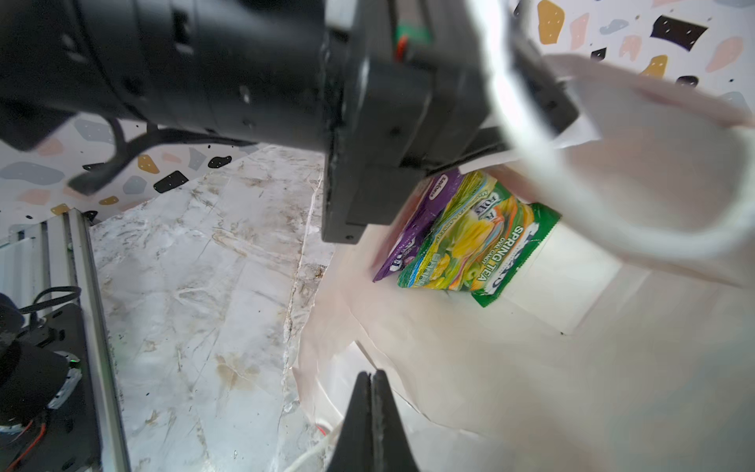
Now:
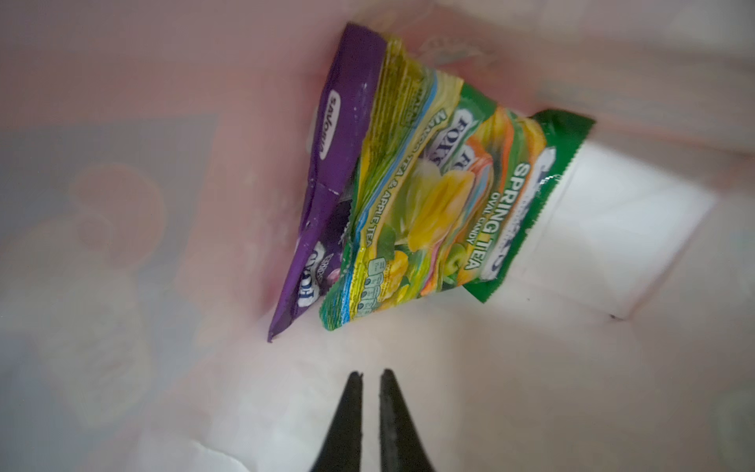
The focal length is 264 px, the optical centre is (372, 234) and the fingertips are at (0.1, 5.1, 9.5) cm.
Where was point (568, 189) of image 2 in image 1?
[543, 249]
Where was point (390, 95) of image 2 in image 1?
[467, 180]
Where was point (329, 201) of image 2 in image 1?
[428, 219]
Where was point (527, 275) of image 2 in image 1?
[513, 298]
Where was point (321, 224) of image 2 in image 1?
[419, 229]
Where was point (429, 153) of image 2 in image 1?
[475, 208]
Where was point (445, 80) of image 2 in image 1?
[490, 178]
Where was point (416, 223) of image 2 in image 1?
[459, 241]
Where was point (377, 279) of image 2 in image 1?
[433, 264]
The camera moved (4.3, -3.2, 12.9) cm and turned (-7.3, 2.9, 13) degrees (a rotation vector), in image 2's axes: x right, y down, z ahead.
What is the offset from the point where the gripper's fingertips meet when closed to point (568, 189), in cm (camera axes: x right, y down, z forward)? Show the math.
Match in image 1: (543, 249)
Lens distortion: small
Without the rotation = (543, 249) rotated by (7.3, -2.9, -13) degrees = (522, 179)
Parallax in x = 522 - 568 = -46 px
Pixels from centre = 522 - 372 = 150 px
Depth = (focal length · move right - pixels from centre · move ahead) / parallax = (264 · 4.3 - 150 · 12.9) / (-46) = (1135.2 - 1935) / (-46) = -799.8 / (-46) = 17.4 cm
Right of the camera ≈ 12.9 cm
Down from the camera ≈ -2.8 cm
Offset = (right, down, depth) - fingertips = (12.9, -2.8, 17.4) - (0.1, 5.1, 9.5) = (12.8, -7.9, 7.9) cm
Between the fingers? no
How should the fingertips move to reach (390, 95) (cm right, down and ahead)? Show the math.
Match in image 1: (467, 180)
Lens distortion: small, but non-square pixels can throw off triangulation
Estimated depth ≈ 9.1 cm
Right of the camera ≈ 0.6 cm
Down from the camera ≈ -4.4 cm
Offset = (right, down, depth) - fingertips = (0.6, -4.4, 9.1) - (0.1, 5.1, 9.5) = (0.5, -9.5, -0.4) cm
Between the fingers? no
